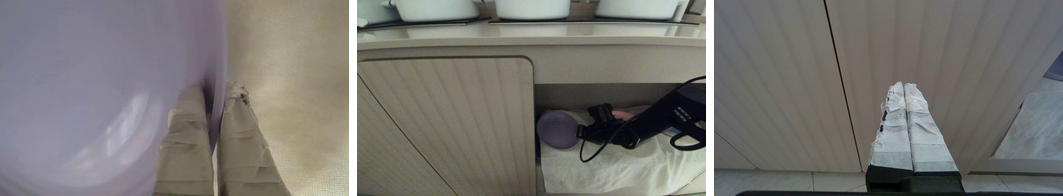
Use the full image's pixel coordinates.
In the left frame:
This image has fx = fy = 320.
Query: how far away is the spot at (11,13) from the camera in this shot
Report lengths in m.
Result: 0.191 m
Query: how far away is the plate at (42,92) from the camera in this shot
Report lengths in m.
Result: 0.197 m
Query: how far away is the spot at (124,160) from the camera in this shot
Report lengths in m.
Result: 0.182 m
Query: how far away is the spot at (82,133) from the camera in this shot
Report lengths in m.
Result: 0.193 m
